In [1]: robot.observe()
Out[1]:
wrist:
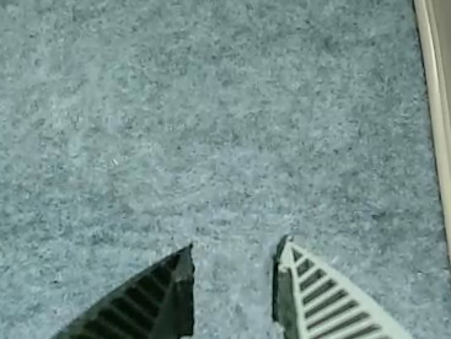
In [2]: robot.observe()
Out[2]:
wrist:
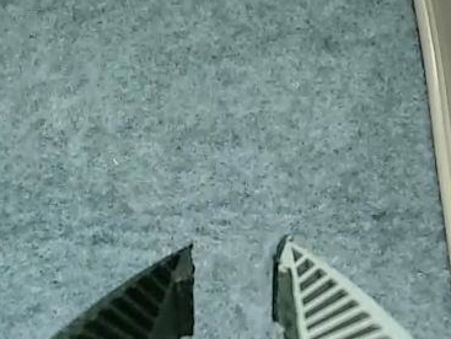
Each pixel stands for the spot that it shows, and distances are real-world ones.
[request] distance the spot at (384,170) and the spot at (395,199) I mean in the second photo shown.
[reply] 1.1 cm
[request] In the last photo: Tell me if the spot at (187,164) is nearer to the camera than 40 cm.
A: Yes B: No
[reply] A
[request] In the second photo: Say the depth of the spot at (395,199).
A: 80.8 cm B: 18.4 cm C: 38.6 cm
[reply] B
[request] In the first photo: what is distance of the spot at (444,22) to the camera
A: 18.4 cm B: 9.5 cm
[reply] A
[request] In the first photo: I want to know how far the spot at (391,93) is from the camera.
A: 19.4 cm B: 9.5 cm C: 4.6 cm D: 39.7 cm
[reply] A
